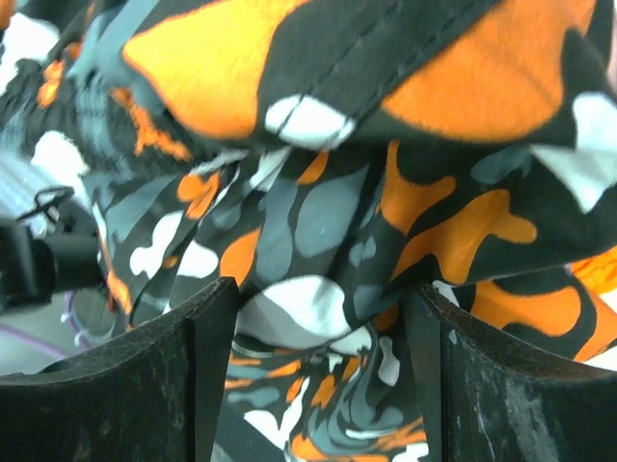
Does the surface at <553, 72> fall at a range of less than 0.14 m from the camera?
Yes.
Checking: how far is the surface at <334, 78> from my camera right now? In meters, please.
0.083 m.
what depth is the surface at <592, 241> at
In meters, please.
0.097 m.
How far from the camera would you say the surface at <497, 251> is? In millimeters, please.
108 mm.
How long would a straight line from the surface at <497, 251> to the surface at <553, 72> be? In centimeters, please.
4.7 cm.
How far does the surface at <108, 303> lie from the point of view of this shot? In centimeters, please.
48.0 cm.
